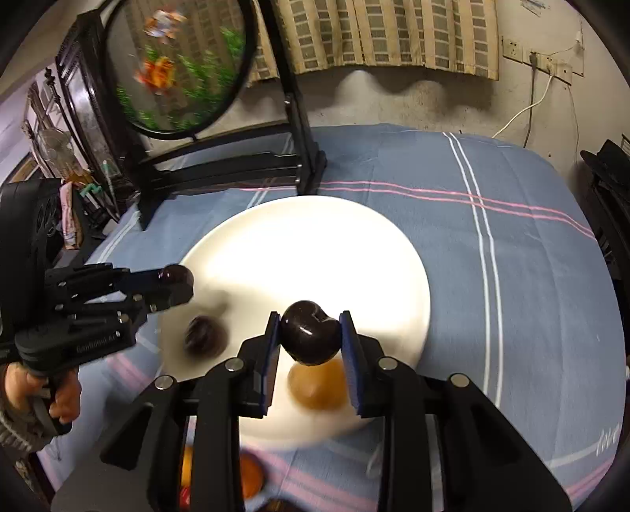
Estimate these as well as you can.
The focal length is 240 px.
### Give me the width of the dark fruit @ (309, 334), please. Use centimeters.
Approximately 3.1 centimeters.

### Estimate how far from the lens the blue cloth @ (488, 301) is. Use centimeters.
Approximately 17.1 centimeters.

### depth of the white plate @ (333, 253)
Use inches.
Approximately 9.6 inches.

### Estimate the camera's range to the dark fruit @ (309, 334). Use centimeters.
Approximately 10.6 centimeters.

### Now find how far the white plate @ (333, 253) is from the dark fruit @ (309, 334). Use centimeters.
Approximately 14.6 centimeters.

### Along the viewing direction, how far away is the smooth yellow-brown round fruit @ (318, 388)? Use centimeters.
Approximately 14.0 centimeters.

